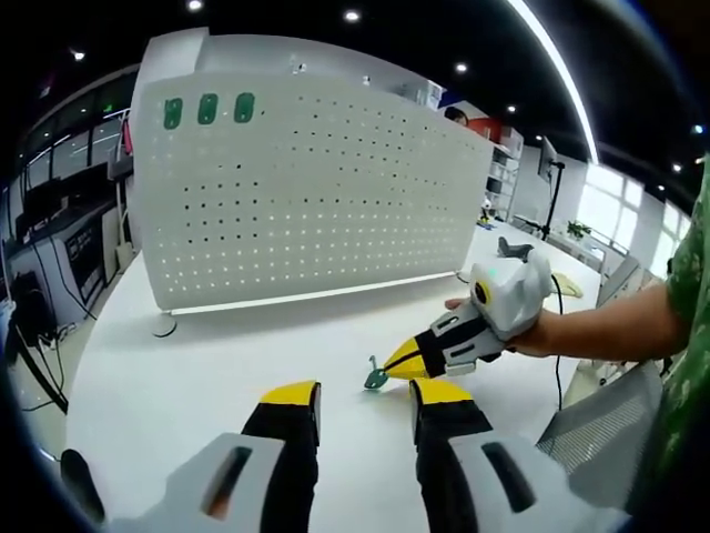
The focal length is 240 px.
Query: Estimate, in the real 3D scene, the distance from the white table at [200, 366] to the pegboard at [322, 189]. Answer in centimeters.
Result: 31cm
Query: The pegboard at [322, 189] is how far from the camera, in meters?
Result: 0.34m
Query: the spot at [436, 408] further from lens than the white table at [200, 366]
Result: nope
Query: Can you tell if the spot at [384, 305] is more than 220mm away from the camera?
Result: yep
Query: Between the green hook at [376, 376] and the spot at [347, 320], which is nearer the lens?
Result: the green hook at [376, 376]
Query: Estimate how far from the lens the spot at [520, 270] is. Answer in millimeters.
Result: 177mm
